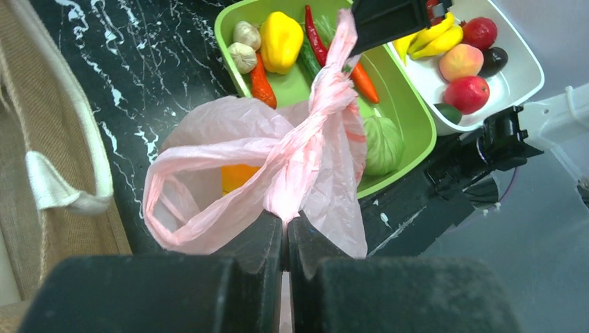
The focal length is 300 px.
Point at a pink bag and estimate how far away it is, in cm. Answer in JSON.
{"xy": [301, 140], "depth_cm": 15.2}
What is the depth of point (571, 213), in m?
0.644
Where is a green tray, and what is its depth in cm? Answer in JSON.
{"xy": [401, 107], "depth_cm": 53.7}
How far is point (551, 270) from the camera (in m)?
0.578
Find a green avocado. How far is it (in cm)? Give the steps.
Location: (451, 112)
Edge pixels: (441, 103), (459, 121)
Span in pixels = √((459 - 441)² + (121 - 103)²) = 25 px
True span ≈ 5.0 cm
Depth = focal length × true span / span in pixels = 300 × 5.0 / 25 = 60.0 cm
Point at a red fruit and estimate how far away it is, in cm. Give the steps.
Location: (467, 91)
Edge pixels: (451, 82), (484, 103)
Span in pixels = √((484 - 451)² + (103 - 82)²) = 39 px
True span ≈ 7.5 cm
Depth = focal length × true span / span in pixels = 300 × 7.5 / 39 = 57.7 cm
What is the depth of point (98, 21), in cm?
47.4
